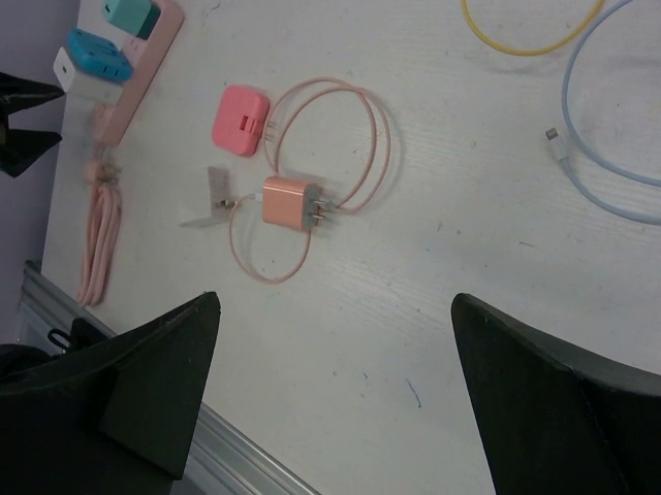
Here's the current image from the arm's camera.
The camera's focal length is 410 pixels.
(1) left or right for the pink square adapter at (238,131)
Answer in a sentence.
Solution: For alignment with the pink square adapter at (238,131), the direction of travel is left.
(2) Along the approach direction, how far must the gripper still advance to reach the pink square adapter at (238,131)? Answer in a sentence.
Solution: Along the gripper's pointing direction, the pink square adapter at (238,131) lies ahead of the fingertips by 10.6 in.
